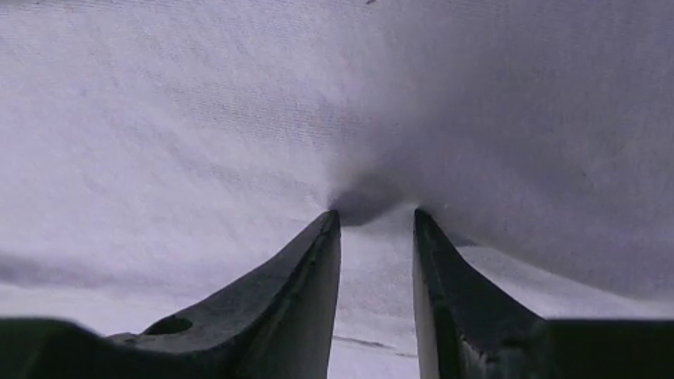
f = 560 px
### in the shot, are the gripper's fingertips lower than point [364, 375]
no

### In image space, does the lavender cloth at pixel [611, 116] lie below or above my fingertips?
above

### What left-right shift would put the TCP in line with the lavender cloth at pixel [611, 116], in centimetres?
4.8 right

